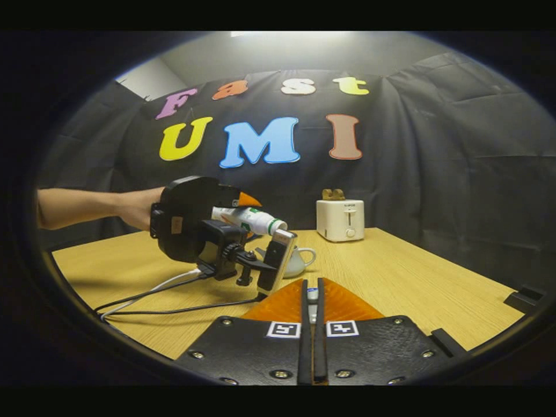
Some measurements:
[request] How far from the camera would you say the point at (437,239) is?
(A) 68 mm
(B) 129 mm
(C) 247 mm
(D) 471 mm
[reply] D
[request] The point at (292,97) — depth?
(A) 718 mm
(B) 468 mm
[reply] A
[request] Is the camera more than 2000 mm away from the point at (295,157)?
(A) Yes
(B) No
[reply] B
[request] Please estimate how far the point at (292,97) lies from the point at (213,251).
(A) 898 mm
(B) 584 mm
[reply] A
